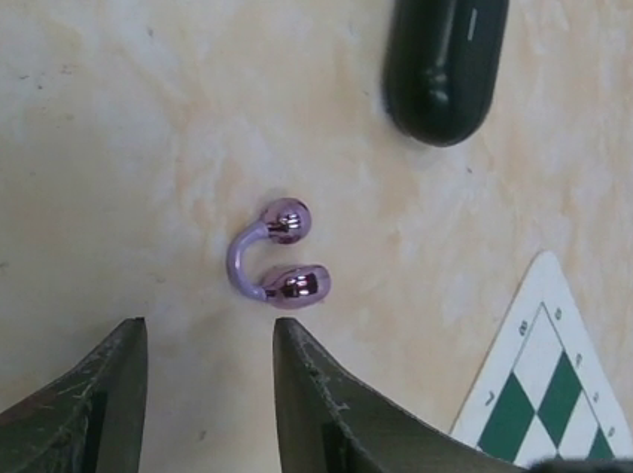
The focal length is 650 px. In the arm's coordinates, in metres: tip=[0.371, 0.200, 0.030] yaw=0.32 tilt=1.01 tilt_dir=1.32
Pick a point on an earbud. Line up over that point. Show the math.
Earbud: pixel (294, 287)
Going straight down, the gripper lands at: (171, 327)
Gap right in the image ~ 0.030 m
Gap up in the image ~ 0.008 m
Image right, in the arm's axes = (cos(yaw), sin(yaw)) = (cos(0.32), sin(0.32)) = (0.949, 0.315)
Image up, in the arm's axes = (-sin(yaw), cos(yaw)) = (-0.315, 0.949)
Move = gap right * image right + gap up * image up = 0.030 * (0.949, 0.315) + 0.008 * (-0.315, 0.949) = (0.026, 0.017) m
New position = tip + move = (0.371, 0.200) + (0.026, 0.017) = (0.397, 0.217) m
Length of the move = sqrt(0.026**2 + 0.017**2) = 0.031 m
Lined up before moving (within 0.02 m)? 0.031 >= 0.02, so no
